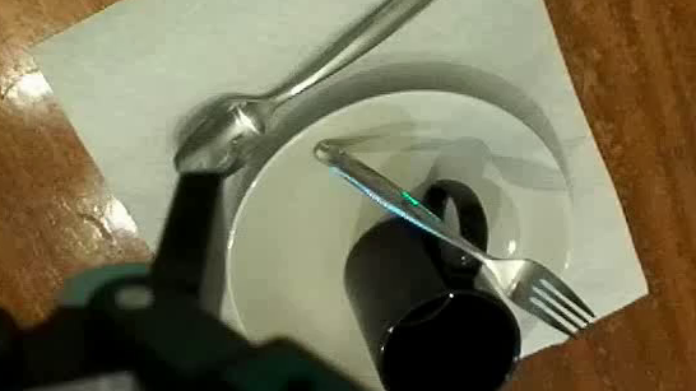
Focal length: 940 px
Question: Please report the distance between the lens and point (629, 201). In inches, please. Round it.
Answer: Somewhere near 25 inches.

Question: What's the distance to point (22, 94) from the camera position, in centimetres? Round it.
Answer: Depth: 52 centimetres.

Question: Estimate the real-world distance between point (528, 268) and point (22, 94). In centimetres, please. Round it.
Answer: I get 30 centimetres.

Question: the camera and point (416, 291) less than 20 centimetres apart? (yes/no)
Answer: no

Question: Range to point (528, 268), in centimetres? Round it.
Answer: It's roughly 51 centimetres from the lens.

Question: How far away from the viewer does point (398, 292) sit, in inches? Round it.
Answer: Roughly 21 inches from the viewpoint.

